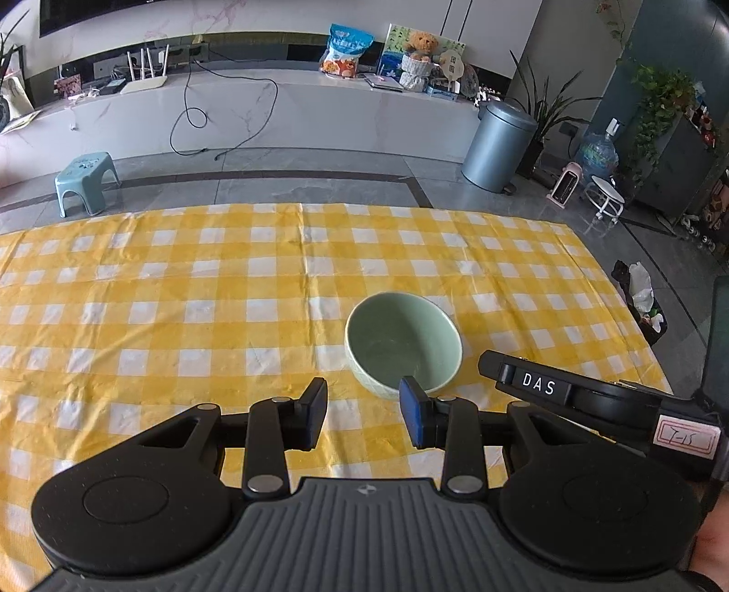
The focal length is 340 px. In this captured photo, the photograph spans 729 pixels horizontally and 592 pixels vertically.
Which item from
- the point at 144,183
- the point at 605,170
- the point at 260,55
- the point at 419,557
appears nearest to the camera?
the point at 419,557

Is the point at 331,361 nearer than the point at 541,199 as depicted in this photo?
Yes

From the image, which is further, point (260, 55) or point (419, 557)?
point (260, 55)

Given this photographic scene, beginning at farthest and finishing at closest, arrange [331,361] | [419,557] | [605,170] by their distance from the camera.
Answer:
[605,170]
[331,361]
[419,557]

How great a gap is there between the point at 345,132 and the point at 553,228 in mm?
1036

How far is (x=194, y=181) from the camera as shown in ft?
3.457

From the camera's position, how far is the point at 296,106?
114.9 centimetres

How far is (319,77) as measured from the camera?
3.841 ft

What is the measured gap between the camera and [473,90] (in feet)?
4.441

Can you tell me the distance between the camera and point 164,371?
0.250 metres

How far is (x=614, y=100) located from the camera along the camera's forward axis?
1.472 meters

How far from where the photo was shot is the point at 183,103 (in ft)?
3.262

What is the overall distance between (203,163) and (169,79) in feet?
1.367

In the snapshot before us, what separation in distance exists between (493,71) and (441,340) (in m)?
1.725

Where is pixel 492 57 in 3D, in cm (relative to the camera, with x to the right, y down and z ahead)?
(63.6, -123.8, 128.5)

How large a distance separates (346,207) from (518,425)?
39.7cm

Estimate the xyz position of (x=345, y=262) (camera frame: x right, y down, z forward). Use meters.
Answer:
(-0.023, -0.046, 0.373)

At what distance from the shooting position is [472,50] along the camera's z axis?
125.3cm

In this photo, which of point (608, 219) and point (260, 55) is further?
point (608, 219)

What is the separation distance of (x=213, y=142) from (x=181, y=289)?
1.153m

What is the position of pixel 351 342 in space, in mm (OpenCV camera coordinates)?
(-10, 29, 258)

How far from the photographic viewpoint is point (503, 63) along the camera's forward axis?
1319mm

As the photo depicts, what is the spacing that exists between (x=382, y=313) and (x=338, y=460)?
0.125 metres
